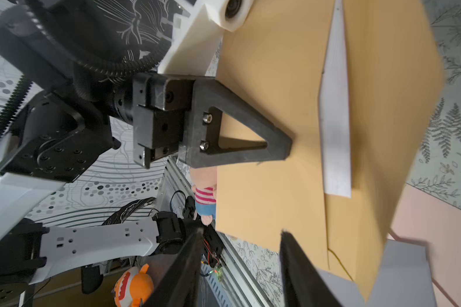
1. Given the pink envelope at x=449, y=230 and the tan envelope at x=269, y=47, which one is closer to the end-effector's fingertips?
the tan envelope
2. The tan envelope at x=269, y=47: which way does the grey envelope at x=400, y=277 have to move to get there, right or left?
left
3. Benchmarked against the grey envelope at x=400, y=277, is the tan envelope at x=269, y=47 farther or closer from the viewer's standpoint?
closer
4. Take the grey envelope at x=400, y=277 as the reference point: in the frame, is the tan envelope at x=269, y=47 up or down from it?
up
